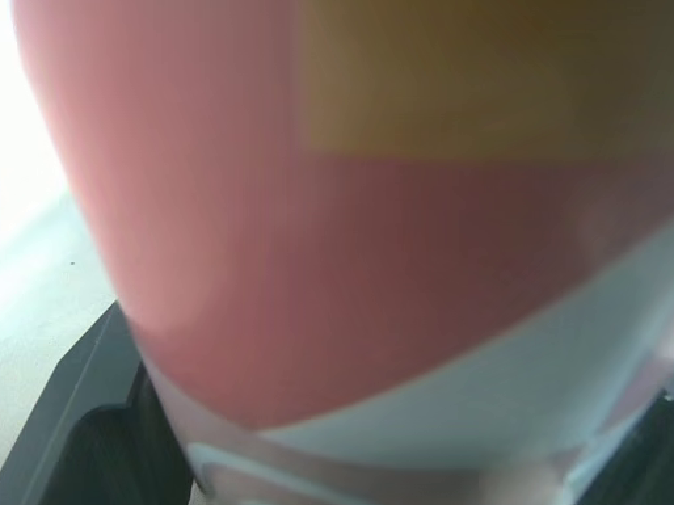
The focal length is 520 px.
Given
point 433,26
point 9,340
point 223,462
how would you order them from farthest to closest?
point 9,340
point 223,462
point 433,26

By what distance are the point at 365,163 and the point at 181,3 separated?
0.85 inches

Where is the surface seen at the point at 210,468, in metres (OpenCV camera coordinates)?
(-0.016, 0.027, 0.064)

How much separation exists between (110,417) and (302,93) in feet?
0.142

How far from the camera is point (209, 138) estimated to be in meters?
0.049

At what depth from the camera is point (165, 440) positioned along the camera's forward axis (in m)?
0.066

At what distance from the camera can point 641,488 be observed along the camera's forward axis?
67 mm

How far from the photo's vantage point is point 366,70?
0.043 metres

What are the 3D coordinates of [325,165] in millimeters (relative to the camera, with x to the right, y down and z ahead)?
(-1, -8, 47)

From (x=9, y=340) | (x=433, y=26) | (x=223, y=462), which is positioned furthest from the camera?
(x=9, y=340)

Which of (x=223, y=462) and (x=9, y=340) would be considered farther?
(x=9, y=340)

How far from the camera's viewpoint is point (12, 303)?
0.115 m

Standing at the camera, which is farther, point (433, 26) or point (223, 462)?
point (223, 462)

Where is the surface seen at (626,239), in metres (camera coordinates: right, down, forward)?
(0.029, -0.001, 0.053)

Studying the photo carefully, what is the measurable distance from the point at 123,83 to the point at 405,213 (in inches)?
1.22

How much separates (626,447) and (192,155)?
0.063 meters

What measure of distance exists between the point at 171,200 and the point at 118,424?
0.028m

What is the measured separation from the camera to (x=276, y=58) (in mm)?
44

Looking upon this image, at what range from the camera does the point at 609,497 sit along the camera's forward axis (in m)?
0.070

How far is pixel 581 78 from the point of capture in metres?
0.044

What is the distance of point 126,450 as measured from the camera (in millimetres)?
62
